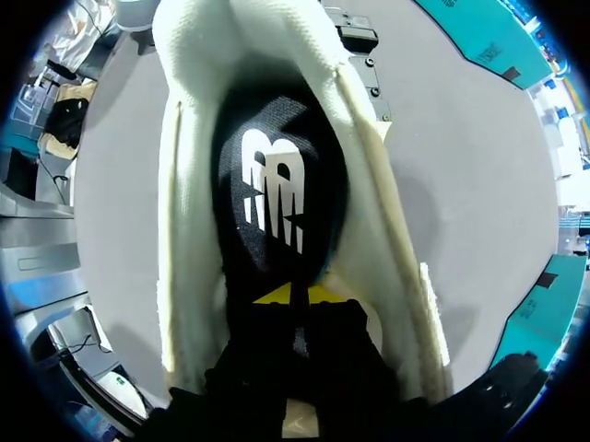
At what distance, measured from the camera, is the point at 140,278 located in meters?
0.135

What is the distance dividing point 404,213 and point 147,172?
22.3 centimetres

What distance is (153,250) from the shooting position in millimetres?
135

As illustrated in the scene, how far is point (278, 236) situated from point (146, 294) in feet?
0.499

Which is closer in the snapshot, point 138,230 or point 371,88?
point 371,88

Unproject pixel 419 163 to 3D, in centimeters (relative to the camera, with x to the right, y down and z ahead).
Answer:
(9.8, -4.0, 13.5)

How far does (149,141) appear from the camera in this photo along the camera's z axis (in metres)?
0.138

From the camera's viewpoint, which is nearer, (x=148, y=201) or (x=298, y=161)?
(x=298, y=161)

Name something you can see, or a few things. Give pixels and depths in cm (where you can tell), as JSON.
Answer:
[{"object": "black insole", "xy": [267, 184], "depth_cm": 11.1}, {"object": "cream inner walls", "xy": [176, 194]}]

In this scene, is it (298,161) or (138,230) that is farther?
(138,230)

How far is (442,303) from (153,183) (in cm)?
28.5

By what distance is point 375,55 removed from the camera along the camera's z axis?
0.137m

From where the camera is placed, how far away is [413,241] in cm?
13.4

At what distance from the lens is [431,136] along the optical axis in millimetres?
135

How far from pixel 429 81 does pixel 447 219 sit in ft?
0.469

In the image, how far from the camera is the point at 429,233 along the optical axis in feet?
0.437

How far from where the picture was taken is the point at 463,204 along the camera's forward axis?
5.23 inches

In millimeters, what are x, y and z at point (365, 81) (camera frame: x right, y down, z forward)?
(37, -72, 86)
